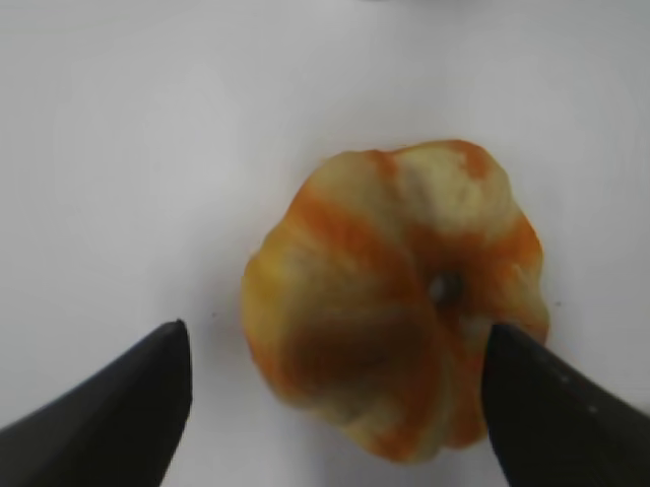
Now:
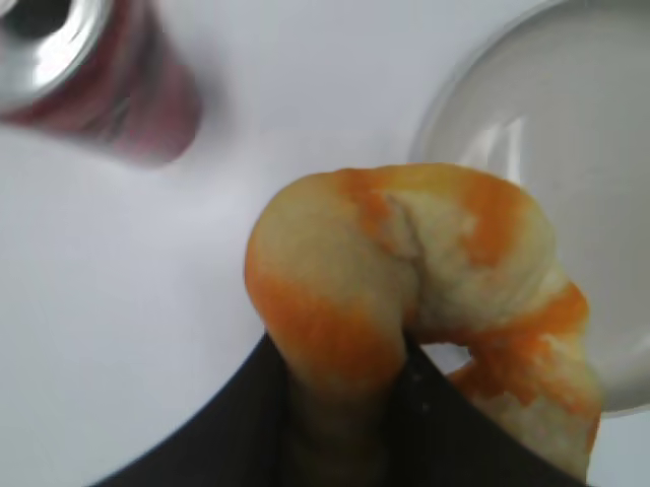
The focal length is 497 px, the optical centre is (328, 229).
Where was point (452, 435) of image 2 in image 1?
on the gripper
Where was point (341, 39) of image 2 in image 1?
out of view
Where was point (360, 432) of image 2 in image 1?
moved
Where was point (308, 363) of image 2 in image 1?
moved
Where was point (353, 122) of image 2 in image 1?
out of view
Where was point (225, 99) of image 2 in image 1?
out of view
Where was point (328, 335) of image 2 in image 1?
moved
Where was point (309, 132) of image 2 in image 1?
out of view
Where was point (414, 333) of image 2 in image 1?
on the gripper
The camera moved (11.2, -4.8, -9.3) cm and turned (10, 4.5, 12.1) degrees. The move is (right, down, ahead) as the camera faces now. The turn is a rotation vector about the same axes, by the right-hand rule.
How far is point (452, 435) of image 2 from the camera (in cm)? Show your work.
Match in image 1: it moves with the camera, so can't triangulate
Depth ≈ 7.3 cm
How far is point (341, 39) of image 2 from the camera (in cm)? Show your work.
Match in image 1: out of view, so can't triangulate
Depth ≈ 28.3 cm
